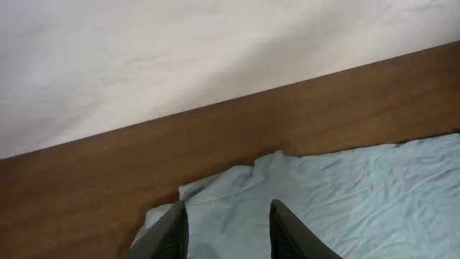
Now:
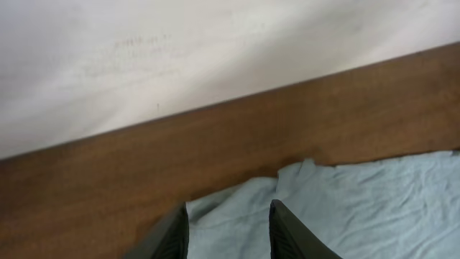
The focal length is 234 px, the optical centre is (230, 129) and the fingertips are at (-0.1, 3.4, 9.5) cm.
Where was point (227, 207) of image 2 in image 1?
[213, 189]
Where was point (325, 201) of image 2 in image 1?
[292, 184]
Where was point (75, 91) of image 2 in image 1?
[91, 96]
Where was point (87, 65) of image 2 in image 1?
[103, 77]
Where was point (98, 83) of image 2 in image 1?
[109, 90]
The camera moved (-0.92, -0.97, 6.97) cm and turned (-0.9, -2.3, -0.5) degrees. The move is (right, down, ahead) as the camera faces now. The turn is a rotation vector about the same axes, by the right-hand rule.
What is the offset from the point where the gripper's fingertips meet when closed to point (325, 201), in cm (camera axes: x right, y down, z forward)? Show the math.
In image 1: (292, 184)
Lens distortion: small
Without the rotation = (292, 184) rotated by (0.9, 2.3, 0.5) degrees = (301, 181)
Disparity in x = 301 − 325 = -24 px
Pixels from centre = 301 − 230 = 71 px
Depth = (focal length × move right − pixels from centre × move ahead) ÷ disparity = (234 × (-0.92) − 71 × 6.97) ÷ (-24) = (-215.28 − 494.87) ÷ (-24) = -710.15 ÷ (-24) = 29.6 cm
Right of the camera = (x − centre x) × depth ÷ focal length = (325 − 230) × 29.6 ÷ 234 = 12.0 cm
Down from the camera = (y − centre y) × depth ÷ focal length = (201 − 129) × 29.6 ÷ 234 = 9.1 cm
Offset = (right, down, depth) − fingertips = (12.0, 9.1, 29.6) − (-0.1, 3.4, 9.5) = (12.1, 5.7, 20.1) cm
Is that point where the fingertips would close? no
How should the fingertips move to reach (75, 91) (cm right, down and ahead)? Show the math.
In image 1: (91, 96)
Lens distortion: small
Without the rotation = (91, 96) rotated by (0.9, 2.3, 0.5) degrees = (103, 92)
Disparity in x = 103 − 75 = 28 px
Pixels from centre = 103 − 230 = -127 px
Depth = (focal length × move right − pixels from centre × move ahead) ÷ disparity = (234 × (-0.92) − (-127) × 6.97) ÷ 28 = (-215.28 − (-885.19)) ÷ 28 = 669.91 ÷ 28 = 23.9 cm
Right of the camera ≈ -16.1 cm
Down from the camera ≈ -4.0 cm
Offset = (right, down, depth) − fingertips = (-16.1, -4.0, 23.9) − (-0.1, 3.4, 9.5) = (-16.0, -7.4, 14.4) cm
Is that point where the fingertips would close? no
